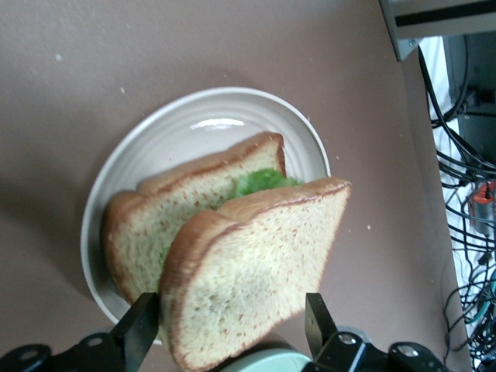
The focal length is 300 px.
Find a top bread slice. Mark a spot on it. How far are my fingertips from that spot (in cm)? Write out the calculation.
Where the fingertips would meet: pixel (231, 303), depth: about 16.4 cm
Top bread slice: pixel (143, 218), depth: about 18.0 cm
Forward = object depth - fingertip depth = 18.0 - 16.4 = 1.6 cm
Right of the fingertips: about -5.4 cm
Down from the fingertips: about -4.5 cm
Distance = sqrt(forward^2 + right^2 + down^2) = sqrt(1.6^2 + (-5.4)^2 + (-4.5)^2) = 7.2 cm
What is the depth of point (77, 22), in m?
0.157
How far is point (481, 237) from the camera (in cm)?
58.4
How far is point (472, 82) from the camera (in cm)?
36.2
